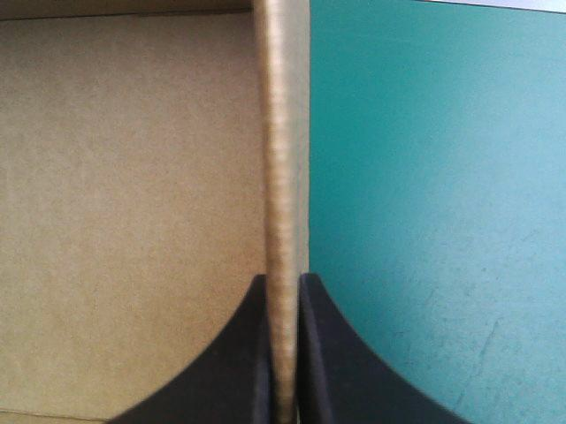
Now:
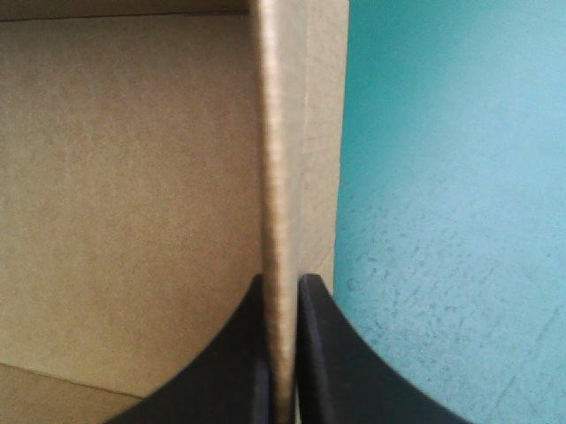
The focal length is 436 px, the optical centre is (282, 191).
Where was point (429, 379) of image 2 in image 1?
hidden
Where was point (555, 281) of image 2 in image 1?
[491, 294]
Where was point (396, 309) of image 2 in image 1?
hidden
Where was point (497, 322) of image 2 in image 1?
[440, 342]
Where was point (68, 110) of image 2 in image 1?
out of view
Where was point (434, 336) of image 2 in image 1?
hidden
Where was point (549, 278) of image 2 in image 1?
[485, 293]
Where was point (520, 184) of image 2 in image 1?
[449, 207]
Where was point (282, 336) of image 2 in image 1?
moved
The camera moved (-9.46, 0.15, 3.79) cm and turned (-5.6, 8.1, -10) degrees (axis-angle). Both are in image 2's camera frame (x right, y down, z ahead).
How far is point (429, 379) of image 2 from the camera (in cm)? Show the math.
Match in image 1: hidden, so can't triangulate
Depth by eye: about 28.7 cm
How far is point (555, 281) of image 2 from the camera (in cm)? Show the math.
Match in image 1: (491, 294)
Lens distortion: small
Corrected for the turn = (491, 294) rotated by (5.6, -8.1, 10) degrees = (401, 273)
Disparity in x = 401 - 555 = -154 px
Pixels from centre = 401 - 282 = 119 px
Depth = (focal length * move right - pixels from centre * move ahead) / disparity = (436 * (-9.46) - 119 * 3.79) / (-154) = (-4124.56 - 451.01) / (-154) = -4575.57 / (-154) = 29.7 cm
